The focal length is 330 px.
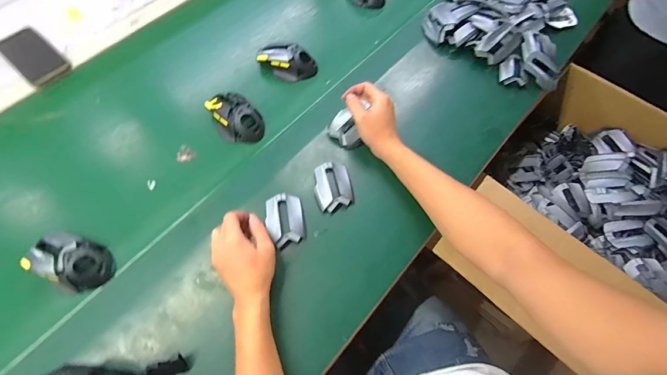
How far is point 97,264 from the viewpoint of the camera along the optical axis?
1.503 feet

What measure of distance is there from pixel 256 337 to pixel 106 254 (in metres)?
0.26

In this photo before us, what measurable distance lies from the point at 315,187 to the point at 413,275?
0.956ft

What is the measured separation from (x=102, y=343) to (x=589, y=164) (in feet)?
2.99

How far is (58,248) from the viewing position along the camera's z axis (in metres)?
0.45

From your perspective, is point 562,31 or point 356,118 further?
point 562,31

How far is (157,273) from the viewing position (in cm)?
45.5

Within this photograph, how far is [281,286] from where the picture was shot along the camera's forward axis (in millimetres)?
466

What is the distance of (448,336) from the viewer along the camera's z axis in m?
0.55

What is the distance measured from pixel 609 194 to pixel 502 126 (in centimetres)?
27.0

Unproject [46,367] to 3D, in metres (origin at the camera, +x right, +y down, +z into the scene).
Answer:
(-0.354, 0.222, 0.407)

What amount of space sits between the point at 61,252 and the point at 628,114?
40.16 inches

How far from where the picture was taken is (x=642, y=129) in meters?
0.67

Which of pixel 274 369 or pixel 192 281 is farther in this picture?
pixel 192 281

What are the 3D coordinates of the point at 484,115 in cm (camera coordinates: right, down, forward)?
(27.6, -13.2, 60.3)

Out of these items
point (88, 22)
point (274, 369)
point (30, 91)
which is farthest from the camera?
point (88, 22)

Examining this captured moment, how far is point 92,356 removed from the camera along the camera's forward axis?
1.371 ft

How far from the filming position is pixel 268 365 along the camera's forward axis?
0.39 meters

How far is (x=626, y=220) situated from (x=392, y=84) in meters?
0.51

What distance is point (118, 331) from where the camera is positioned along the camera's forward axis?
433 millimetres

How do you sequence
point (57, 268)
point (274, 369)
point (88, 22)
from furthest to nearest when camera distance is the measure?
point (88, 22) > point (57, 268) > point (274, 369)

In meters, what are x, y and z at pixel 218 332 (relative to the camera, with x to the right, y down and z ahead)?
(-0.155, 0.195, 0.444)
